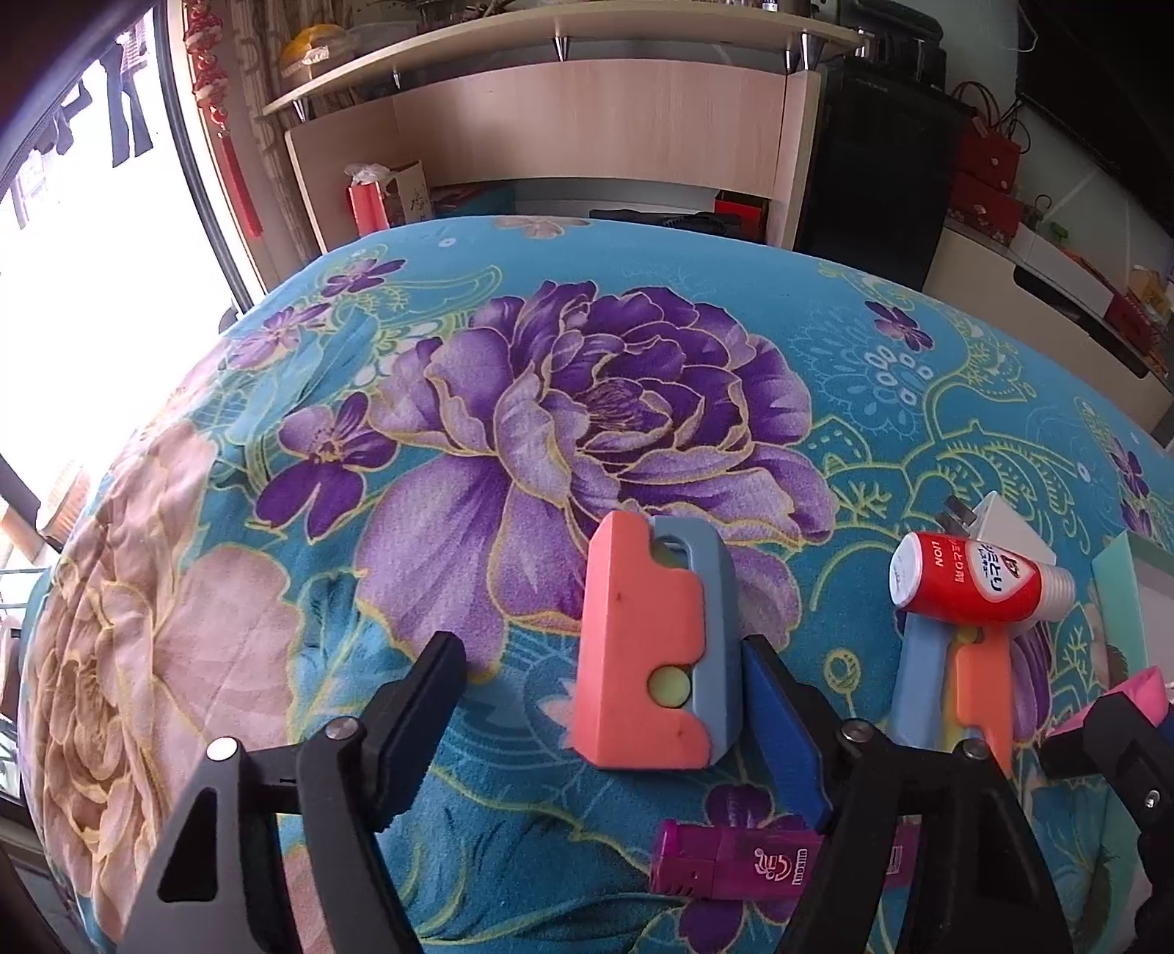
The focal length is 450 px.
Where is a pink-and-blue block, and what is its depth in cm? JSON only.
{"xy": [654, 646], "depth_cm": 10.3}
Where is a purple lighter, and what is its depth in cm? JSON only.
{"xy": [734, 859], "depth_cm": 7.9}
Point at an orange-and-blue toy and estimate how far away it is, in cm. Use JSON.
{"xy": [947, 683], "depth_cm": 9.5}
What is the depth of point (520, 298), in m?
0.226
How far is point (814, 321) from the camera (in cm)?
20.7
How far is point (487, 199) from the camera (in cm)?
117.2
